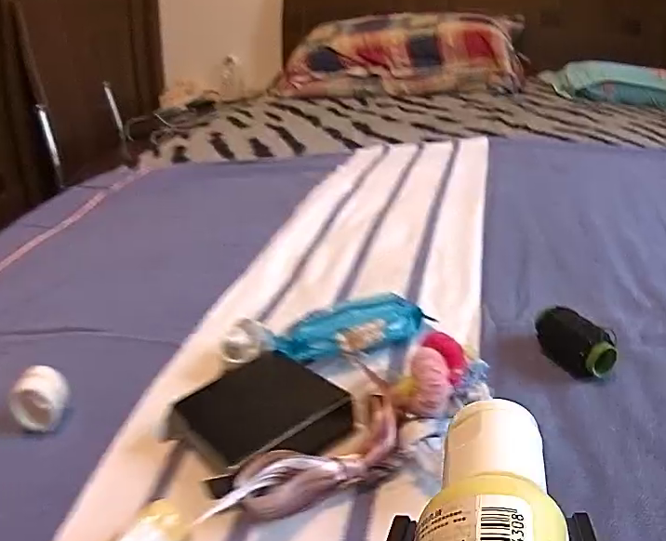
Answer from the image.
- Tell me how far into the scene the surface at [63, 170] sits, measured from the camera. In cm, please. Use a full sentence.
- Relative to the camera, the surface at [63, 170] sits at a depth of 155.5 centimeters.
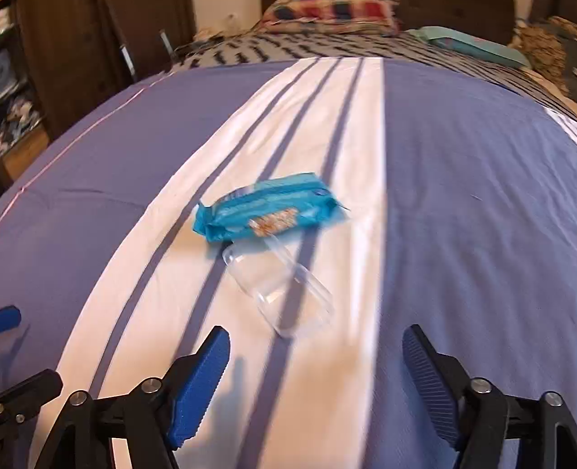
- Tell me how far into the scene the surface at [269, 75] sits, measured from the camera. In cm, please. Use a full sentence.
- Relative to the camera, the surface at [269, 75] sits at a depth of 48.8 centimeters.
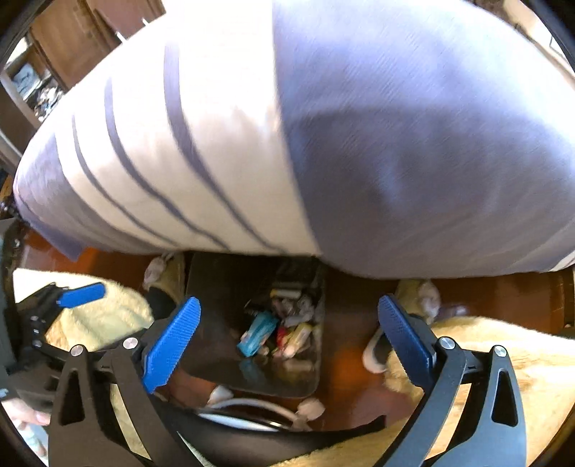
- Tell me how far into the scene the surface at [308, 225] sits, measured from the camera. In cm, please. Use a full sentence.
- Relative to the camera, the surface at [308, 225] sits at a depth of 14.2 centimeters.
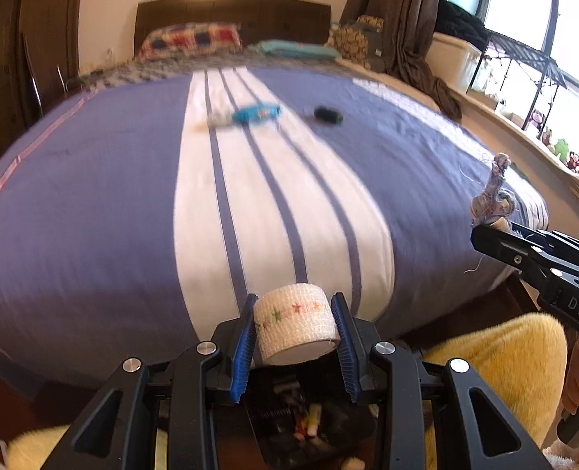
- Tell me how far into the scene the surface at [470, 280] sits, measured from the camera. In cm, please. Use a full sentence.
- Relative to the camera, the surface at [470, 280] sits at a depth of 30.2 centimeters.
